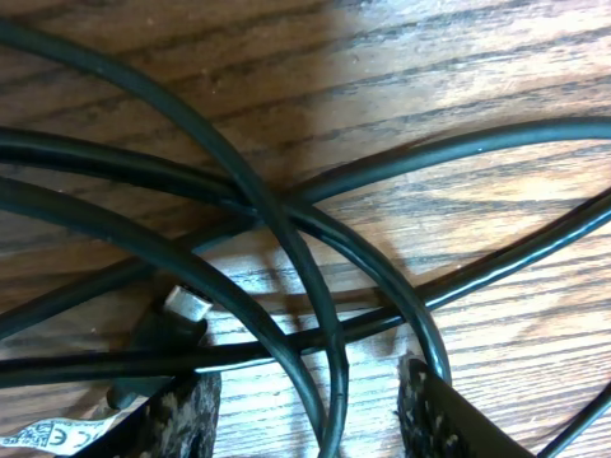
**Question:** The spot at pixel 82,116 or the white printed tag at 52,437: which one is farther away from the camera?
**Answer:** The white printed tag at 52,437 is the more distant one.

**Question:** Give me the depth of the small silver plug at 183,305.
**Answer:** It's about 3.2 inches away.

**Question:** What distance separates the spot at pixel 135,350 from the camera?
**Answer:** Its depth is about 3.4 inches.

**Question:** At what distance from the camera does the spot at pixel 84,188 appear?
**Answer:** Estimated at 2.8 inches.

**Question:** What depth does the camera see the spot at pixel 154,423 at?
**Answer:** Maybe 2.5 inches.

